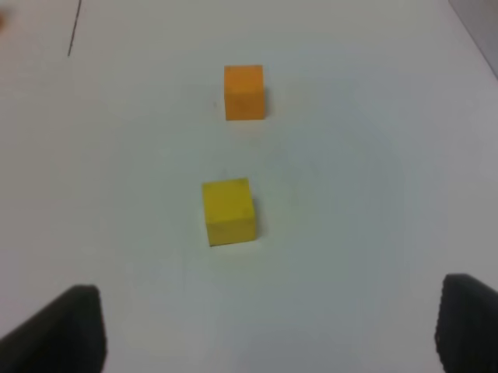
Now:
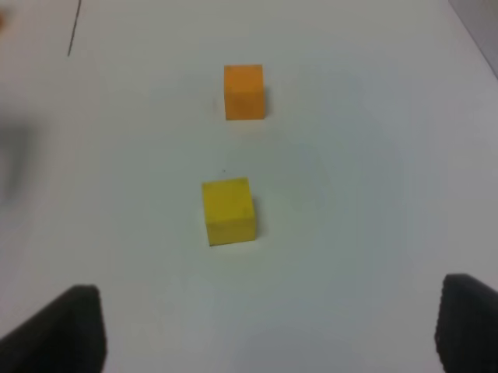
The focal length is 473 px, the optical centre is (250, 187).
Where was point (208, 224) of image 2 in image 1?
[209, 224]
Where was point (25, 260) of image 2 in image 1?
[24, 260]
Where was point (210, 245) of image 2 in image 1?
[210, 245]
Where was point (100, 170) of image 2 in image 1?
[100, 170]
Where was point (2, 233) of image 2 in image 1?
[2, 233]
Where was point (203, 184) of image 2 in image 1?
[203, 184]
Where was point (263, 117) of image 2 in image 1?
[263, 117]
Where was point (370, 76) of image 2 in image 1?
[370, 77]
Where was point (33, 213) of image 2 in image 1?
[32, 213]
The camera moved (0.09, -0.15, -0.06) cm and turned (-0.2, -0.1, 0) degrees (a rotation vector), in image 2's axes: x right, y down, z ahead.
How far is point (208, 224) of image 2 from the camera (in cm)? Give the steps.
In image 1: (209, 224)
Lens distortion: small
Without the rotation = (209, 224) rotated by (0.2, 0.1, 0) degrees = (210, 222)
Parallax in x = 210 - 208 = 2 px, too small to triangulate
Estimated depth ~ 37.8 cm
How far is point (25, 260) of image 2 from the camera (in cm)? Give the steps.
In image 1: (24, 260)
Lens distortion: small
Without the rotation = (24, 260) rotated by (0.2, 0.1, 0) degrees = (25, 258)
Parallax in y = 258 - 260 = -2 px, too small to triangulate
Estimated depth ~ 39.7 cm
